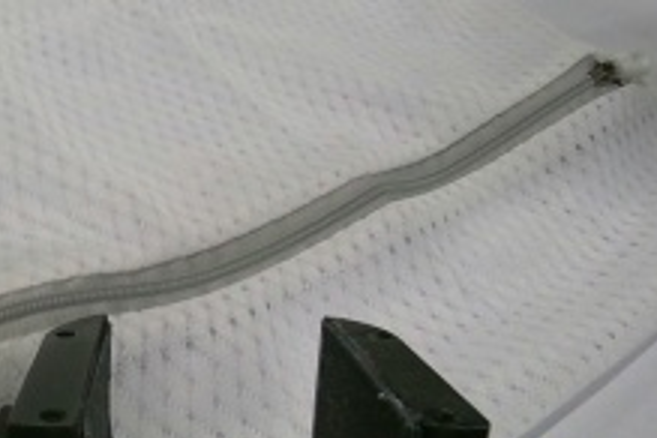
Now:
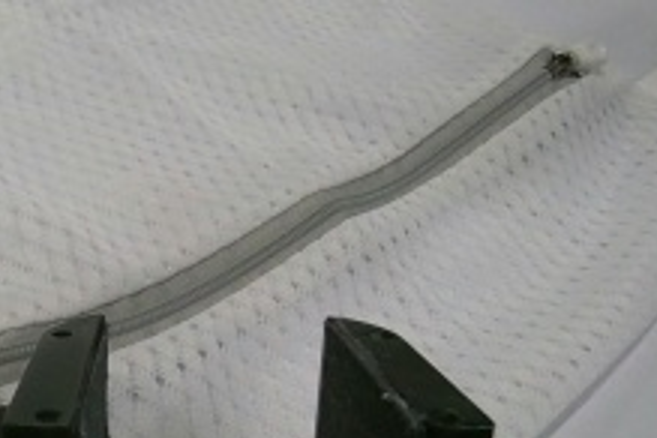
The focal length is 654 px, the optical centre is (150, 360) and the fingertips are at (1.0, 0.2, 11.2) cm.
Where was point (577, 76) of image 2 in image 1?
[619, 84]
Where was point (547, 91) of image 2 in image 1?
[588, 97]
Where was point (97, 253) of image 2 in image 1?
[158, 216]
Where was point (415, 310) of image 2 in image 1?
[450, 290]
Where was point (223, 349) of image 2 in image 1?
[270, 310]
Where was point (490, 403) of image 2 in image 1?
[516, 377]
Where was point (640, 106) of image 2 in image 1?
out of view
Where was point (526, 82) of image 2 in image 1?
[569, 87]
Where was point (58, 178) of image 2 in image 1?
[122, 147]
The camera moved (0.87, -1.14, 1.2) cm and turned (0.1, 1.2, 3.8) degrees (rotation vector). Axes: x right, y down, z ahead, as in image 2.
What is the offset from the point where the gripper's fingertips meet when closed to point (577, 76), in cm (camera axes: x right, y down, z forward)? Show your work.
Match in image 1: (619, 84)
Lens distortion: small, but the point shifts too little to triangulate reliably
Estimated depth ≈ 21.0 cm
Right of the camera ≈ 13.9 cm
Down from the camera ≈ -9.2 cm
Offset = (right, down, depth) − fingertips = (13.9, -9.2, 21.0) − (1.0, 0.2, 11.2) = (12.9, -9.4, 9.8) cm
Is that point where the fingertips would close? no
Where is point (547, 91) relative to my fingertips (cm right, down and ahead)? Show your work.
Match in image 1: (588, 97)
Lens distortion: small, but the point shifts too little to triangulate reliably
Estimated depth ≈ 20.6 cm
Right of the camera ≈ 12.7 cm
Down from the camera ≈ -8.6 cm
Offset = (right, down, depth) − fingertips = (12.7, -8.6, 20.6) − (1.0, 0.2, 11.2) = (11.7, -8.8, 9.4) cm
Is that point where the fingertips would close? no
